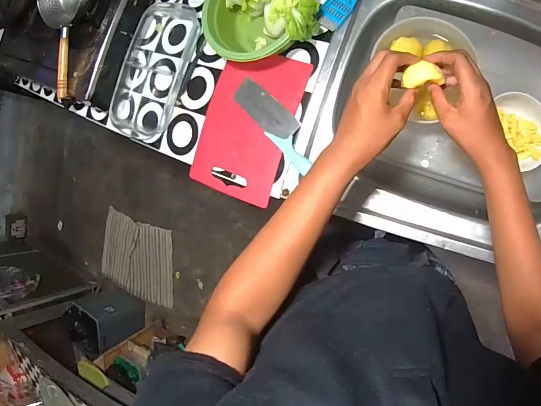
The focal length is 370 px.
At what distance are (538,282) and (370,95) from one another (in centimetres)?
29.6

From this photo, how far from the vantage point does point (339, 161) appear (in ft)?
1.292

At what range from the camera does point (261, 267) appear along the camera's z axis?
383mm

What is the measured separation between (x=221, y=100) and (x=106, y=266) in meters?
1.610

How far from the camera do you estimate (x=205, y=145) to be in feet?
2.382

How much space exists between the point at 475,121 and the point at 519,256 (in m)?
0.169

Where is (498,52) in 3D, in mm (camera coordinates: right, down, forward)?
(379, -260, 495)

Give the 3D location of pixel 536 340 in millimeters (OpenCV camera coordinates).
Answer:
(276, 166, 306)

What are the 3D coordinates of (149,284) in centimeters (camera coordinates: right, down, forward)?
(-65.0, 42.1, 180.4)

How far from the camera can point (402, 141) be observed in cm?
56.4

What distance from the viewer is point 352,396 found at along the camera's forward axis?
0.227 meters

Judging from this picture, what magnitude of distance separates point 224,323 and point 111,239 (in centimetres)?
176.6

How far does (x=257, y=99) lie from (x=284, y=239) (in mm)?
369

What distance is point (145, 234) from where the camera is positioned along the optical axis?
5.938ft

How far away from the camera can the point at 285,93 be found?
0.655 m

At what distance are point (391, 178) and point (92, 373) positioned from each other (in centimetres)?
130.8

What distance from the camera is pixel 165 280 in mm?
1786

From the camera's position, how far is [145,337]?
1.623 metres
